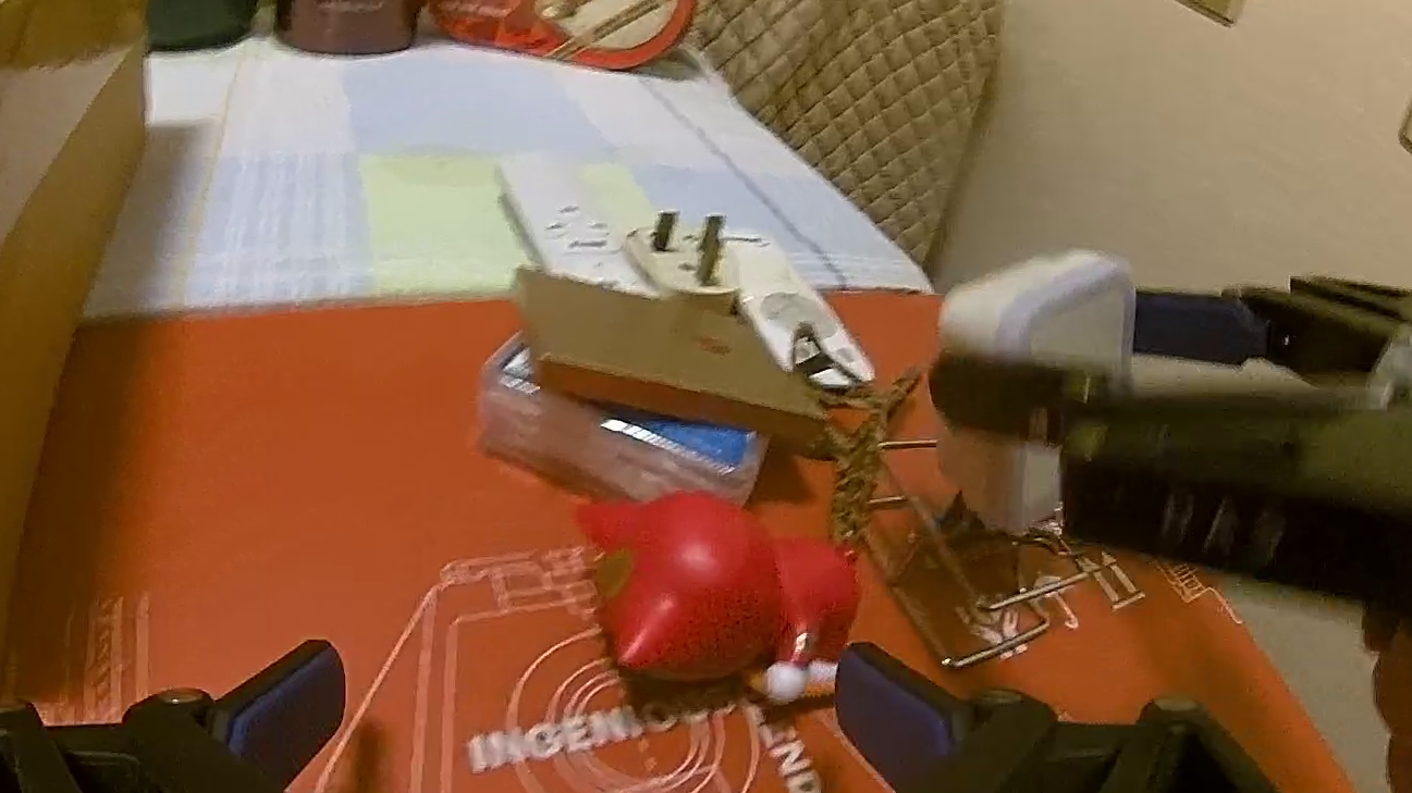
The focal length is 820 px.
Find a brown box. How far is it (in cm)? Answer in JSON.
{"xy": [683, 359], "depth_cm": 24.5}
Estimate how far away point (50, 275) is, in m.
0.214
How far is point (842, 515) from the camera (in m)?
0.258
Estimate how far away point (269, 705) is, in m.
0.105
